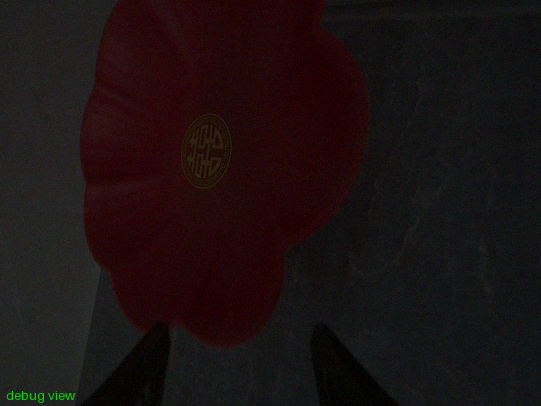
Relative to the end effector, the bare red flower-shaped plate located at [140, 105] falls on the left.
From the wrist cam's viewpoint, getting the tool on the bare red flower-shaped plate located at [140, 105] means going up.
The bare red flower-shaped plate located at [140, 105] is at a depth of 8.8 inches.
